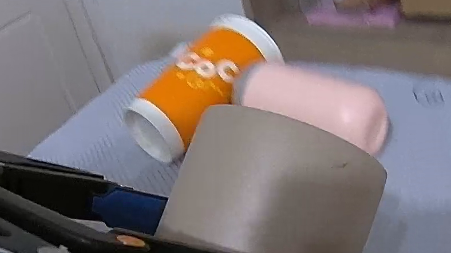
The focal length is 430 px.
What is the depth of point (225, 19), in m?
0.40
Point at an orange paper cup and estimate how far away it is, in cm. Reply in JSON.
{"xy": [163, 117], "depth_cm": 34.3}
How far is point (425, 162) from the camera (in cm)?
30.5
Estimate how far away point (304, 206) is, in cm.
11.7
